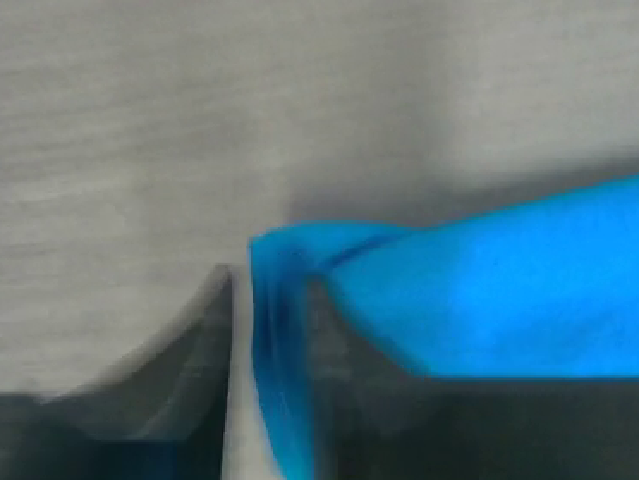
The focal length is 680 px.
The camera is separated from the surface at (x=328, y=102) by 175 mm.
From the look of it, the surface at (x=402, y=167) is 173 mm from the camera.
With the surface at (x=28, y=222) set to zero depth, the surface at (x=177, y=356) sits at -99 mm.
